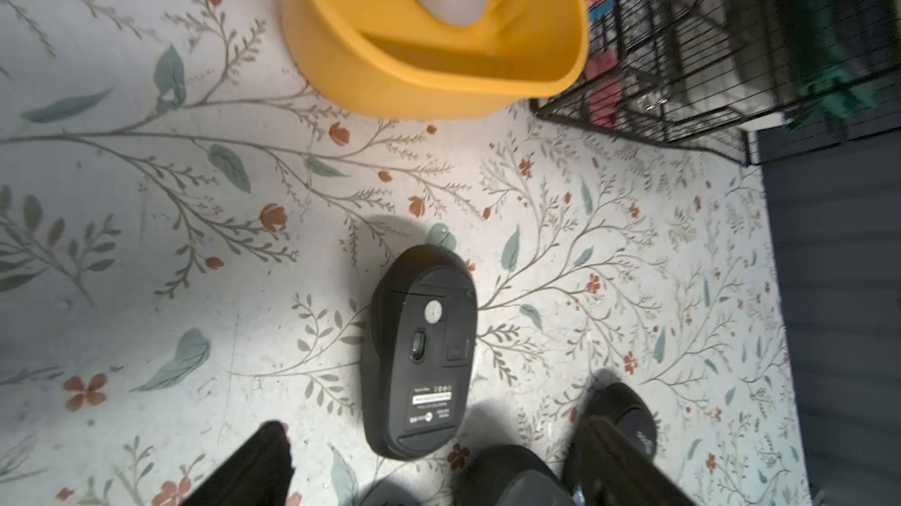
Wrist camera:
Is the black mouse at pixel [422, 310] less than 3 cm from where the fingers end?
No
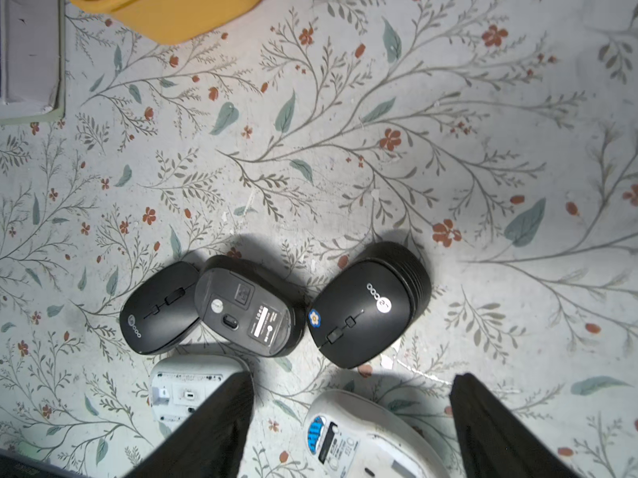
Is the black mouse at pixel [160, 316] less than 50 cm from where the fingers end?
Yes
